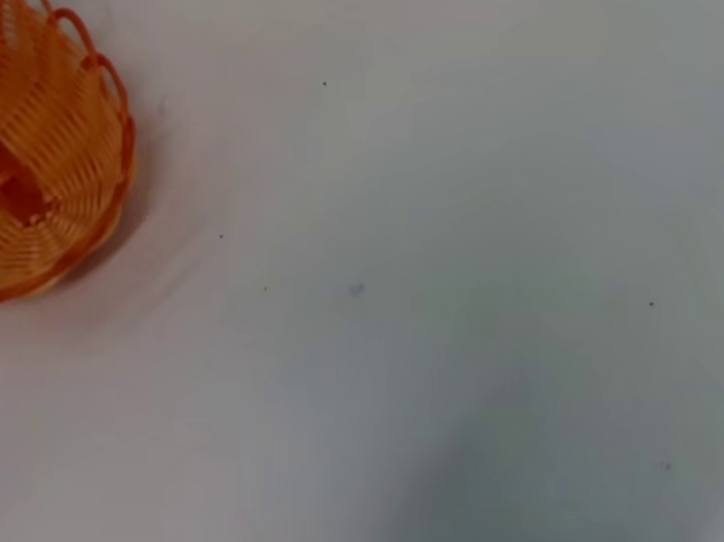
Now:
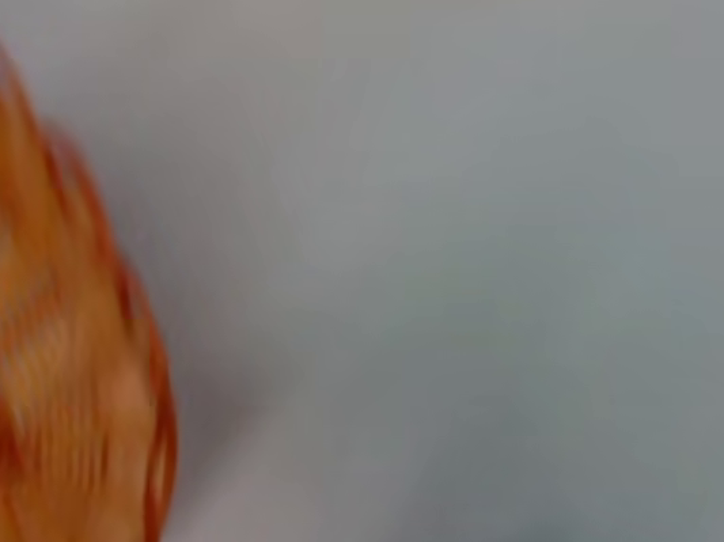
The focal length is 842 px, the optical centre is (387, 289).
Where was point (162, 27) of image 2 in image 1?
out of view
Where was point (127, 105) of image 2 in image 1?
out of view
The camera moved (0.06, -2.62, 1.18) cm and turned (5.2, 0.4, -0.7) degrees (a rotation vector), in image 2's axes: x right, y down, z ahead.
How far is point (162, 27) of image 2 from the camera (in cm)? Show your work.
Match in image 1: out of view, so can't triangulate
Depth ≈ 18.5 cm
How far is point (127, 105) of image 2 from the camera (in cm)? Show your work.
Match in image 1: out of view, so can't triangulate
Depth ≈ 18.0 cm
